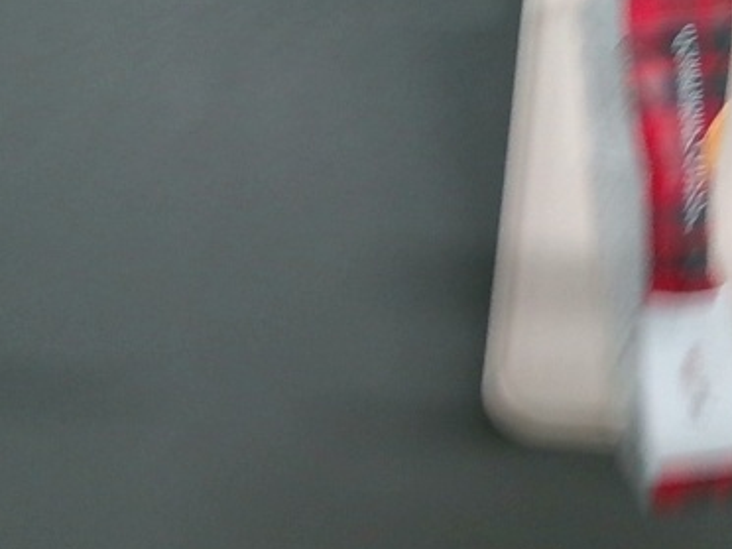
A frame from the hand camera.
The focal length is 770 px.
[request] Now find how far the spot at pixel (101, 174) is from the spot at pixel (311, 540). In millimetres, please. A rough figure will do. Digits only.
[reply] 239
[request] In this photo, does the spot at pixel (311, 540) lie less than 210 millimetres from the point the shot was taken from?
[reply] No
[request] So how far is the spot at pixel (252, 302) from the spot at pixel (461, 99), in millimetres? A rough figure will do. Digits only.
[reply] 152
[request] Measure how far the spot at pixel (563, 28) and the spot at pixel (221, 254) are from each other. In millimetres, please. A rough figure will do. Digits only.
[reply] 207
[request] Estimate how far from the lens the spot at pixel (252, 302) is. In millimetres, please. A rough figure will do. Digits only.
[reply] 415
